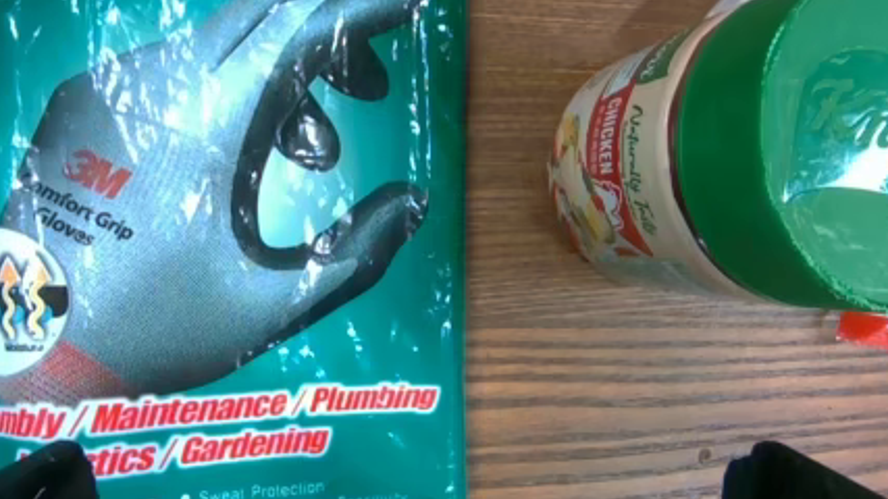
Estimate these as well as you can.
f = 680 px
Using screen coordinates where y increases downward, is the dy needed to move a cursor from the green glove pack to the green-lidded jar negative or positive?
Answer: positive
Suppose a grasp at the current spot misses the green glove pack. Seen from the camera, which side of the green glove pack did the empty grasp land on, left or right?
Answer: right
If the image centre were the origin and the x-axis pointed left, would the green-lidded jar's x value be positive or negative?
Answer: negative
Suppose the right side of the image were blacked out. Would the green glove pack be hidden?
Answer: no
Is the green-lidded jar most distant from the left or right edge of the photo?
Answer: left
